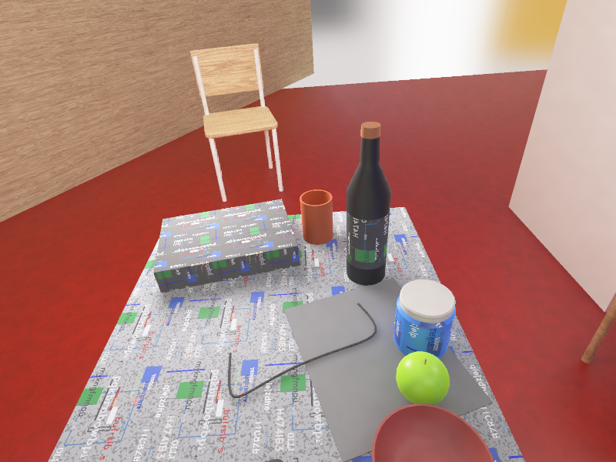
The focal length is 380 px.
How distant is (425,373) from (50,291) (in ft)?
6.435

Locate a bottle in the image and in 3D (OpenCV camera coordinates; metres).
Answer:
(367, 212), at (0.100, -0.030, 0.628)

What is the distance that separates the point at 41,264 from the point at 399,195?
2093 millimetres

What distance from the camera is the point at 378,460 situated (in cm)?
44.2

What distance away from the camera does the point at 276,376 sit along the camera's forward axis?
568mm

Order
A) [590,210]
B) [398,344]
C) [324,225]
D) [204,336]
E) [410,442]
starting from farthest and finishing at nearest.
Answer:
[590,210]
[324,225]
[204,336]
[398,344]
[410,442]

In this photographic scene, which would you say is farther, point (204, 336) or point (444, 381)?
point (204, 336)

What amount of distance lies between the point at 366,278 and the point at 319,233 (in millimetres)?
164

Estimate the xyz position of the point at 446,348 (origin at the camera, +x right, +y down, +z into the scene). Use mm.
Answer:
(210, 179, 573)

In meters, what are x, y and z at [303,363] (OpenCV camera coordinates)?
(-0.007, 0.205, 0.584)

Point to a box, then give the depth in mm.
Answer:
(224, 245), 771 mm

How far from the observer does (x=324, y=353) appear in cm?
60.1

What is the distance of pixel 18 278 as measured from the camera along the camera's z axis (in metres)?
1.943

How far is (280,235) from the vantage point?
2.586ft

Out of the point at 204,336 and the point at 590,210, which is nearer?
the point at 204,336

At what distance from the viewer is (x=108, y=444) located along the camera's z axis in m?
0.505

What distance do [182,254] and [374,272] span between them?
1.252 feet

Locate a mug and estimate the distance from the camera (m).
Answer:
(316, 216), 0.797 m

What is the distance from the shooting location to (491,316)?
154.5 cm

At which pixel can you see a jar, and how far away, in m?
(424, 318), 0.524 m

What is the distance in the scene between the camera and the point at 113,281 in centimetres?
187.6
